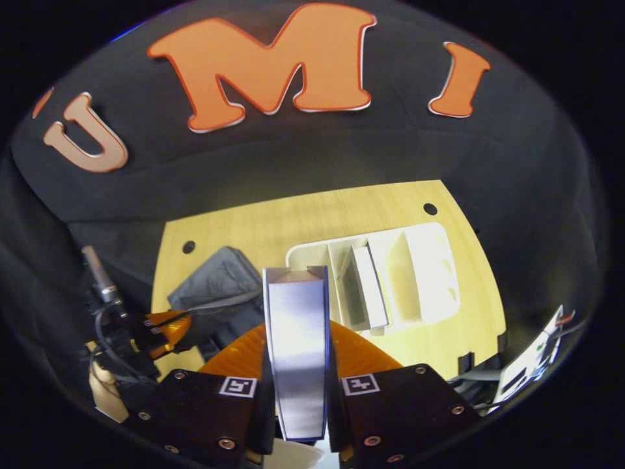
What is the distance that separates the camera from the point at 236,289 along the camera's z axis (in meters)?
0.507

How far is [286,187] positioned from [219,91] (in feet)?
1.307

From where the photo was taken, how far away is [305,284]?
0.314ft

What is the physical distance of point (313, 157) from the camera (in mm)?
511

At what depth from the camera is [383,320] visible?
27.8cm

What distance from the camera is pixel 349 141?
46.0 cm

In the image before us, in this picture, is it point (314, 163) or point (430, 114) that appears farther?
point (314, 163)

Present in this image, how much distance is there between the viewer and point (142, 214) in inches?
19.76

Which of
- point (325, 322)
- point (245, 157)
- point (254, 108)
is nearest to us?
point (325, 322)

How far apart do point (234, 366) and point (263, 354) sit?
0.061 feet

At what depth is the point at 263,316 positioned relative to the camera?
474 mm

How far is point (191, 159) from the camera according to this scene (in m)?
0.412

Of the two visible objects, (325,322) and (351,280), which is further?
(351,280)

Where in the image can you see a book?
[297,352]

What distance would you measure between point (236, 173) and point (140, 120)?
0.312m

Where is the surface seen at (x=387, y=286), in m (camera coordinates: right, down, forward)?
(0.204, 0.157, 0.523)

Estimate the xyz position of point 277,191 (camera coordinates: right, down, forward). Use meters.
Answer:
(-0.109, -0.155, 0.651)

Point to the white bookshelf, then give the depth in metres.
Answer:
(434,280), 0.389 metres

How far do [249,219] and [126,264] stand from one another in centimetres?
67.2
